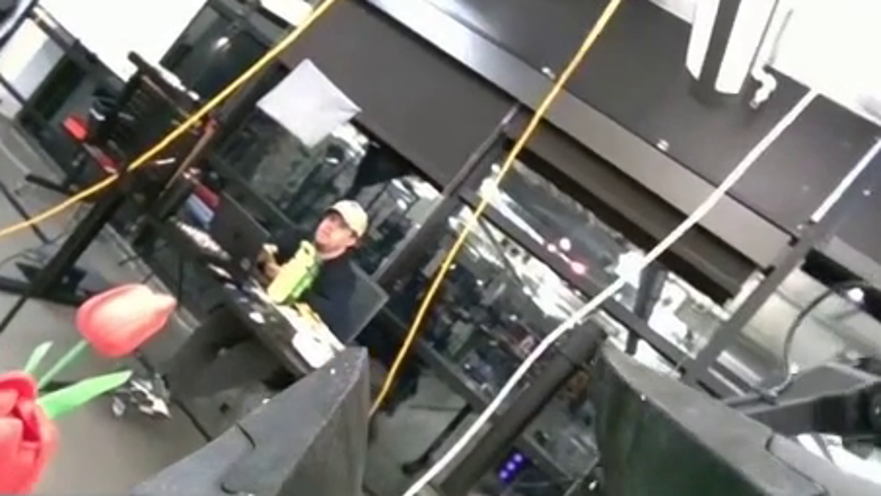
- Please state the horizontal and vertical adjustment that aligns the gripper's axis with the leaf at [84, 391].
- That's 190 mm to the left and 120 mm down.
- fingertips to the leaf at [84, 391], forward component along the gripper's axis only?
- The leaf at [84, 391]: 204 mm.
